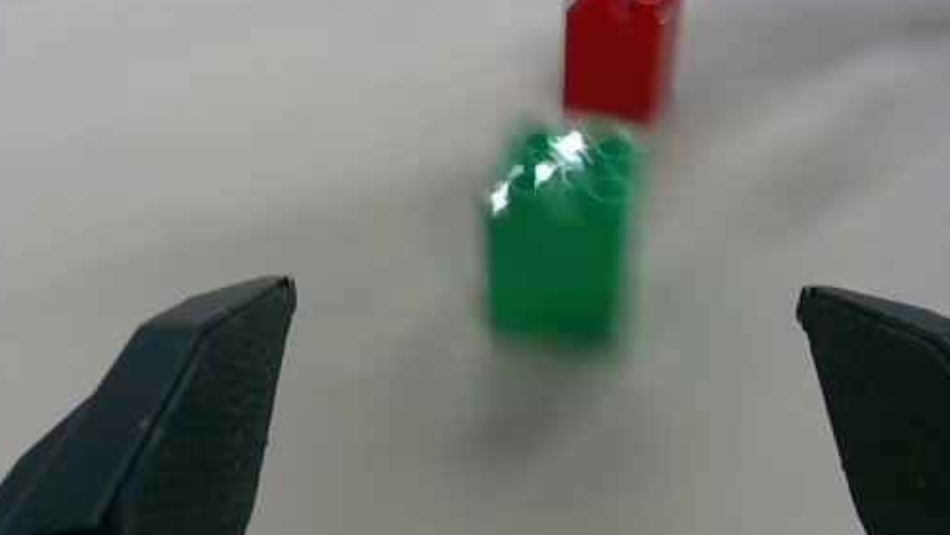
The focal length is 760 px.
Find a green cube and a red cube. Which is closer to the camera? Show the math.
Green cube: at (558, 200), depth ~ 16.4 cm
Red cube: at (621, 25), depth ~ 25.4 cm
Compare the depths: 16.4 < 25.4
Answer: green cube
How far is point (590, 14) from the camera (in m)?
0.256
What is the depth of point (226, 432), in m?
0.077
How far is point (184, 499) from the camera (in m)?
0.067
